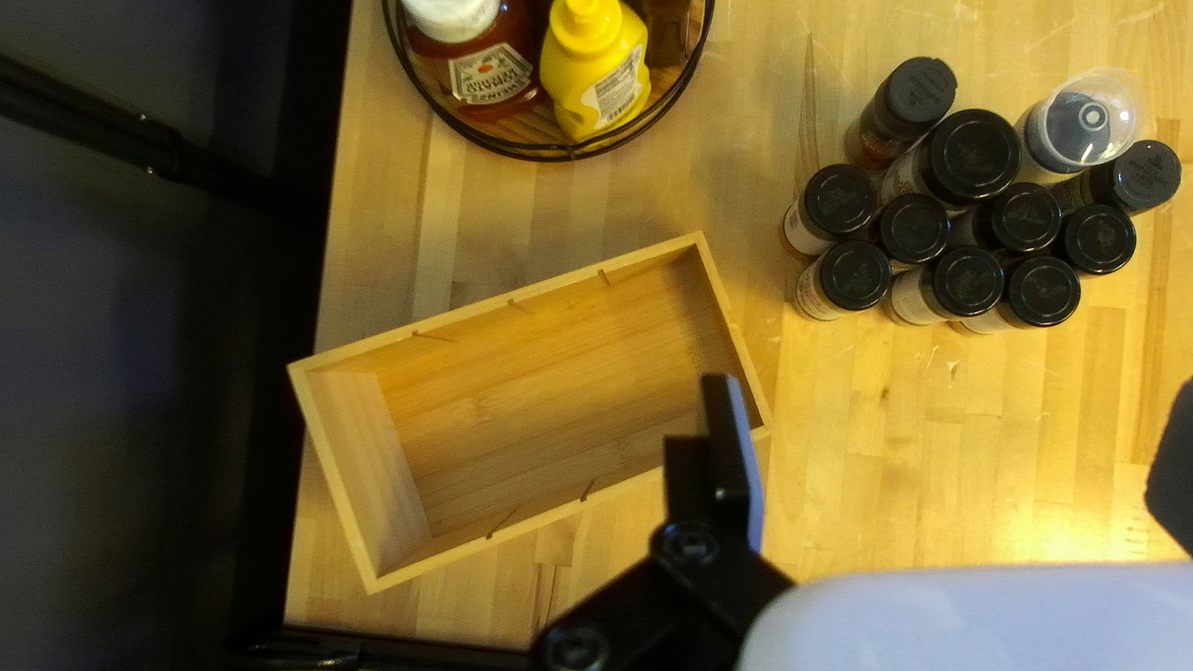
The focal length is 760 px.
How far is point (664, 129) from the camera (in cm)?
58.5
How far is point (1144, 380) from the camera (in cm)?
56.6
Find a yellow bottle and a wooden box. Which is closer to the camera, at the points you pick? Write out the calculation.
Yellow bottle: at (596, 79), depth ≈ 45.2 cm
Wooden box: at (500, 408), depth ≈ 57.2 cm
Depths: 45.2 < 57.2
Closer: yellow bottle
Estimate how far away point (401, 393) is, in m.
0.57
